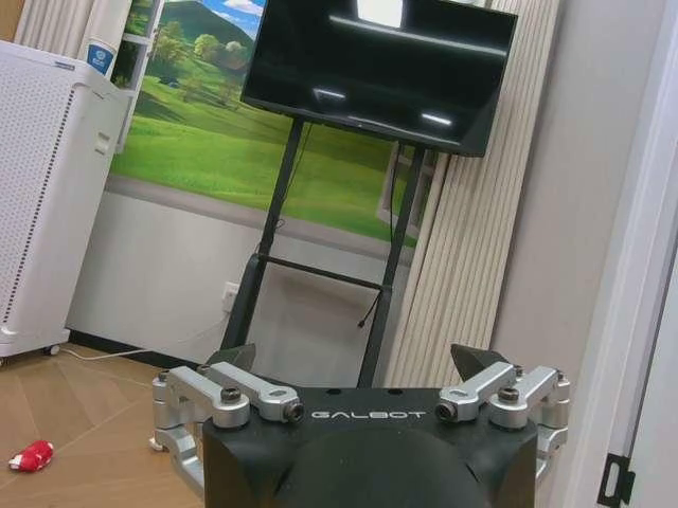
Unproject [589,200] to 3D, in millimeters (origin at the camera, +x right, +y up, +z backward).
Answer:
(783, 173, -1257)

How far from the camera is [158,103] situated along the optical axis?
1858mm

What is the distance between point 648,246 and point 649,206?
0.320ft

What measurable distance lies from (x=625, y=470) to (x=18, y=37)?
2.585 m

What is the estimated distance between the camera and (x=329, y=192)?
71.87 inches

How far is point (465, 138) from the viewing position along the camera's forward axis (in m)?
1.561

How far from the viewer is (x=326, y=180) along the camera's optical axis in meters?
1.828

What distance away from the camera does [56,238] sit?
143.0 centimetres

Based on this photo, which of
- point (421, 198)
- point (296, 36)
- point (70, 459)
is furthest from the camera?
point (421, 198)

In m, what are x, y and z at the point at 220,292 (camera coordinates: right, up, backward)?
(-0.491, -0.155, -1.817)

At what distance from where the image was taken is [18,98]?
1.357m

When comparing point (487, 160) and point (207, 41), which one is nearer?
point (487, 160)

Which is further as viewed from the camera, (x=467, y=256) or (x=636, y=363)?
(x=467, y=256)

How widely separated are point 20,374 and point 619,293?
1814 millimetres

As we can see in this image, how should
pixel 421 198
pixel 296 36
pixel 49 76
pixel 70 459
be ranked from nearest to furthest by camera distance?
pixel 70 459 < pixel 49 76 < pixel 296 36 < pixel 421 198

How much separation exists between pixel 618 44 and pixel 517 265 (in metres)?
0.796

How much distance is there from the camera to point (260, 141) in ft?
6.041

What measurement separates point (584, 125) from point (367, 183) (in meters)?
0.834

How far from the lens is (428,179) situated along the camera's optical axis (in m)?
1.806

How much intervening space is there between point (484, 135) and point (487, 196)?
0.808 ft

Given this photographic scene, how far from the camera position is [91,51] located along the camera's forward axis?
4.768 ft

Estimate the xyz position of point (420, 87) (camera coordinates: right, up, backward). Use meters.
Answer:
(0.331, 0.650, -1.577)
